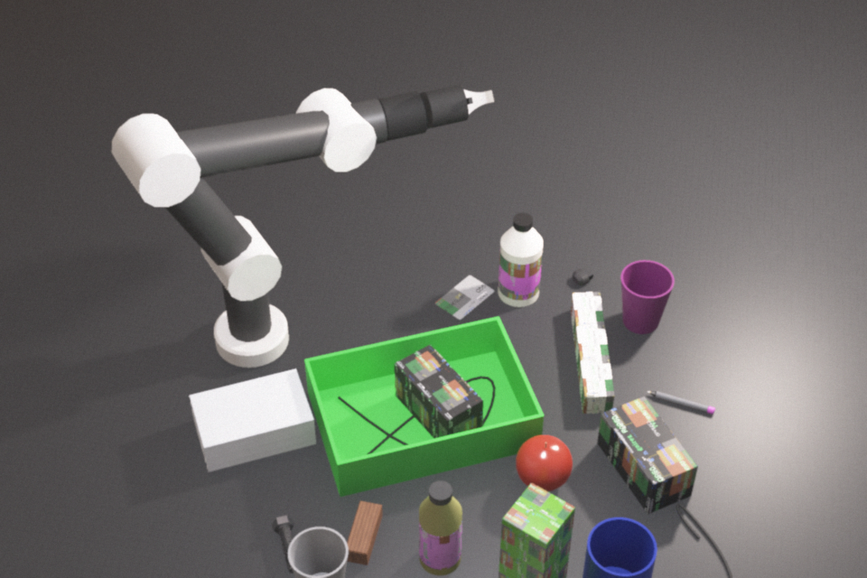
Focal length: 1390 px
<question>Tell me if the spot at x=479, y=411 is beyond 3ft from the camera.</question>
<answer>yes</answer>
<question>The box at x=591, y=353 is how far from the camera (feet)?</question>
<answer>6.9ft</answer>
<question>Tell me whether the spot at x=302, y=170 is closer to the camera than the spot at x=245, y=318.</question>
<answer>no</answer>
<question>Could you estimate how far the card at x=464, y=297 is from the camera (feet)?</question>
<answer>7.3ft</answer>
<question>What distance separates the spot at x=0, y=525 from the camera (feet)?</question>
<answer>6.3ft</answer>
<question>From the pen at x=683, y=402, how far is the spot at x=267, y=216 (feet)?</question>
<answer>2.5ft</answer>
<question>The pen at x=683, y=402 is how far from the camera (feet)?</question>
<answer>6.8ft</answer>
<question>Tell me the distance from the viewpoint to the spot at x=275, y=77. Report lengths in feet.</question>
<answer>8.6ft</answer>
